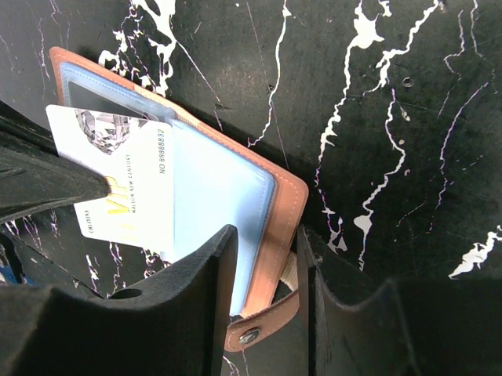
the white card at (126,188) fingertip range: 7.8 centimetres
